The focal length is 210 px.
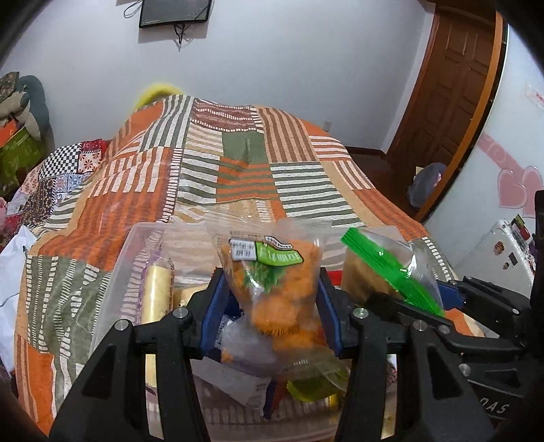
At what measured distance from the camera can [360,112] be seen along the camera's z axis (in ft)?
5.172

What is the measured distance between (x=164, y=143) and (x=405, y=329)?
0.440m

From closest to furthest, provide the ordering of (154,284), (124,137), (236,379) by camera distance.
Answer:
(236,379), (154,284), (124,137)

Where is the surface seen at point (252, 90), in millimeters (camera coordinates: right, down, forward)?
(-132, -856, 1196)

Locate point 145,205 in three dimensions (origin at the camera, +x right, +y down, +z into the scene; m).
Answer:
(-0.202, -0.022, 0.287)

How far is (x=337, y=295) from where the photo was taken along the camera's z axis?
8.9cm

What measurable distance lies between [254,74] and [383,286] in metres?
1.416

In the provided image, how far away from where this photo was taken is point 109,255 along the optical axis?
0.612 feet

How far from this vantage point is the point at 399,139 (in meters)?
1.729

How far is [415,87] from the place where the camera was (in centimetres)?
134.2

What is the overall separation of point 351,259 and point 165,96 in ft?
4.543

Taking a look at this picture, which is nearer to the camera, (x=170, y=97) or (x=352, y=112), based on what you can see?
(x=170, y=97)

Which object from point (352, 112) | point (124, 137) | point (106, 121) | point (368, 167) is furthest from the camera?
point (368, 167)

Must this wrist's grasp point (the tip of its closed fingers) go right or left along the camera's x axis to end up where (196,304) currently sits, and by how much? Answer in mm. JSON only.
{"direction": "left", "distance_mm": 33}

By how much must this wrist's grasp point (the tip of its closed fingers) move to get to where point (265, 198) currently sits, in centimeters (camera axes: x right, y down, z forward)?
(-1.4, -7.4, 25.4)

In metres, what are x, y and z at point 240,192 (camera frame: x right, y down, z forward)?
(-0.060, -0.052, 0.391)

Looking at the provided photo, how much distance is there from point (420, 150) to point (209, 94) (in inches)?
72.34

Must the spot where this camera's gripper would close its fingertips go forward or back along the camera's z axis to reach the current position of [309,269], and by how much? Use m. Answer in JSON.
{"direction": "back", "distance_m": 0.029}

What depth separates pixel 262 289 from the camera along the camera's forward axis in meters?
0.089

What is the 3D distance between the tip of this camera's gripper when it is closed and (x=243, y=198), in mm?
265

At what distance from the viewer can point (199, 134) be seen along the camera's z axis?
41.5 centimetres

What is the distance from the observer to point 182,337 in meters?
0.064

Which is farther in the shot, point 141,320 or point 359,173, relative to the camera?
point 359,173

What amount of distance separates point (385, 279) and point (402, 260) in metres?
0.013

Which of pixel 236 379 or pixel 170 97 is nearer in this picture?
pixel 236 379

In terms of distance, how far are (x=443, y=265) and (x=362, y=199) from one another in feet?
0.678

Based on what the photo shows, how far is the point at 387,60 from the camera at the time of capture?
1.200 meters
